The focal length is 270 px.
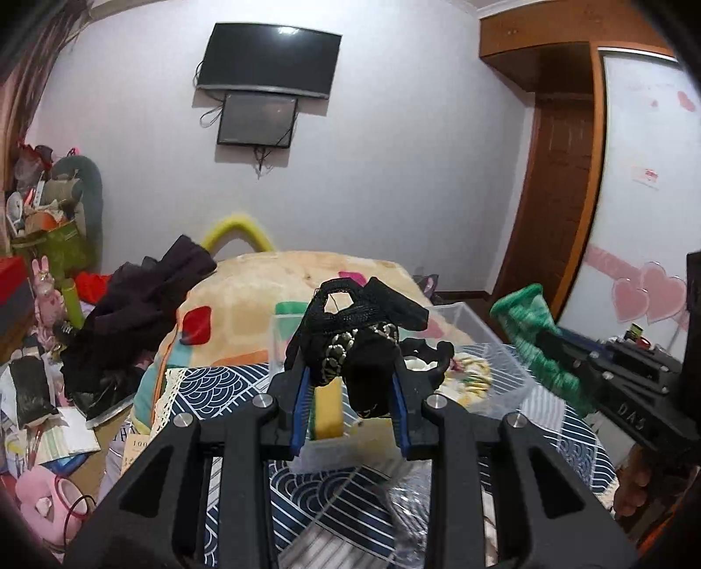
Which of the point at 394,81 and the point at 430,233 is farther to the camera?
the point at 430,233

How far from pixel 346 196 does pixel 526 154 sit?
1645 millimetres

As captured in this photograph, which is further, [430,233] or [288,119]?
[430,233]

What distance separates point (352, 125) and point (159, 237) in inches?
50.57

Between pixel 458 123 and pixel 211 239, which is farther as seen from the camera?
pixel 458 123

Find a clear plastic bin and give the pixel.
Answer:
(491, 345)

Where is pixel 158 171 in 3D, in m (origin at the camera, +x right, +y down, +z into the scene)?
(-1.050, -0.607, 1.098)

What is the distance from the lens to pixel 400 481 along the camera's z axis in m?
0.196

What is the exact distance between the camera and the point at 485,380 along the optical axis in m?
0.248

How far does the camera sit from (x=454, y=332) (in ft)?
1.177

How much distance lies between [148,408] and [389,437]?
45.5 centimetres

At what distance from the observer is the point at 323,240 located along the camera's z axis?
5.297ft

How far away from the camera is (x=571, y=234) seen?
143.6 cm

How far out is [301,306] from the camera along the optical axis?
587 mm

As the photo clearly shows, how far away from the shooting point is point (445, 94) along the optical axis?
141.0 centimetres

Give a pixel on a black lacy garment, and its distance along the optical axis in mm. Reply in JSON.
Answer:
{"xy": [364, 332], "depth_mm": 103}

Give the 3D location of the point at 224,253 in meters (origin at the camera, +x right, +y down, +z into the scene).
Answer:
(-0.726, -0.170, 1.428)

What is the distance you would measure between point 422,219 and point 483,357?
5.258ft

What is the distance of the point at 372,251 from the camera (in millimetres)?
1760

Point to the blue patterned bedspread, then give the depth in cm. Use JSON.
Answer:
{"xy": [210, 385], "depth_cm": 26.1}

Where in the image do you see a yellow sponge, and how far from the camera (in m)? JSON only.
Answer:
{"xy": [329, 411], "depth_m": 0.226}
